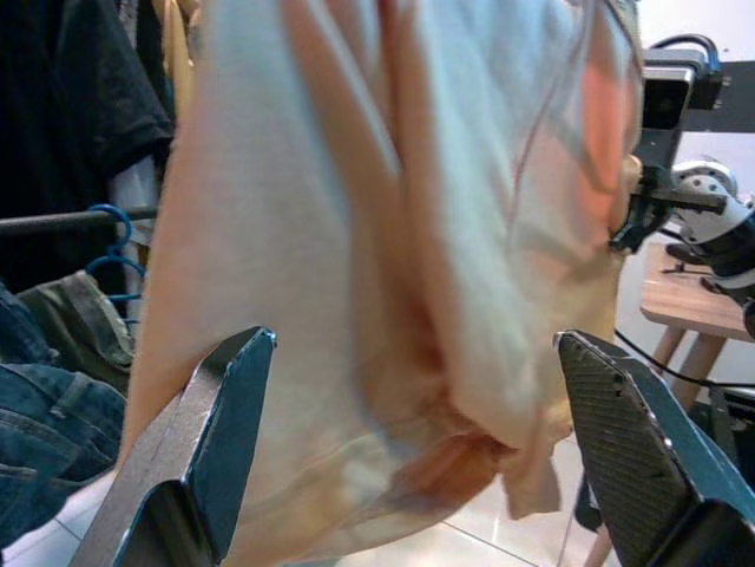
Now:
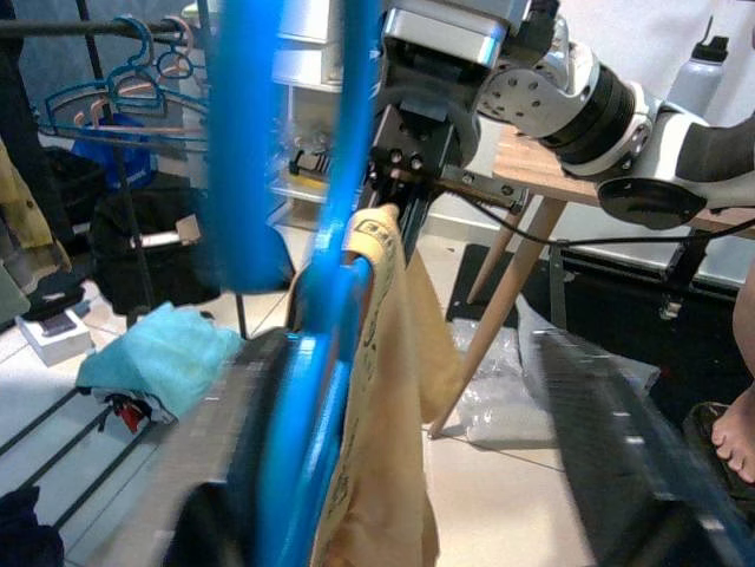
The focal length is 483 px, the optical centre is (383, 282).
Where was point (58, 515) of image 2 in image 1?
out of view
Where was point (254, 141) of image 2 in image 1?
moved
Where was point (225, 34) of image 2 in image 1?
moved
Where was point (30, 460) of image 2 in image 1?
hidden
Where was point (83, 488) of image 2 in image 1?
out of view
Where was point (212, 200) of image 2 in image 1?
moved
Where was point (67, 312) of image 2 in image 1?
hidden
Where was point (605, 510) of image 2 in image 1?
on the gripper
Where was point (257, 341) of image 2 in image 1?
on the gripper
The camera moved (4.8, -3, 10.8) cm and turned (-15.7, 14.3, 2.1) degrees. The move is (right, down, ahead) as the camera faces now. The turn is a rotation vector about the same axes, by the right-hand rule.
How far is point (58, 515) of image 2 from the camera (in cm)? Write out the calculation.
In image 1: out of view, so can't triangulate
Estimated depth ~ 87.7 cm
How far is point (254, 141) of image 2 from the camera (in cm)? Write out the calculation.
In image 1: it moved, so can't triangulate
Estimated depth ~ 6.7 cm
